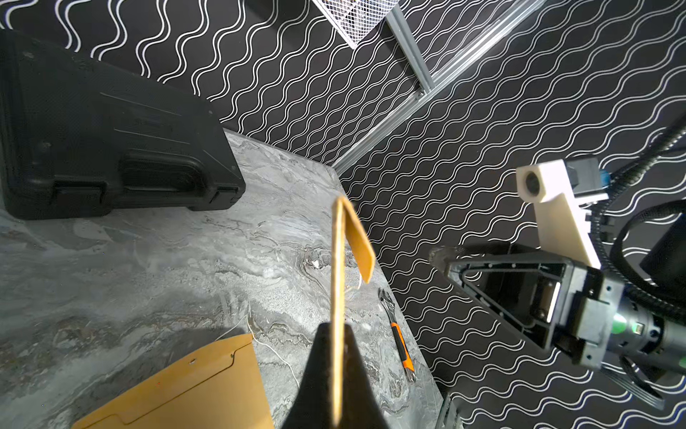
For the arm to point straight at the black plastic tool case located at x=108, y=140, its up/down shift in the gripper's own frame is 0.03 metres up.
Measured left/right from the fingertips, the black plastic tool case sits 0.24 metres to the left.
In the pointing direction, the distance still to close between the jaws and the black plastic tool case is 0.19 metres.
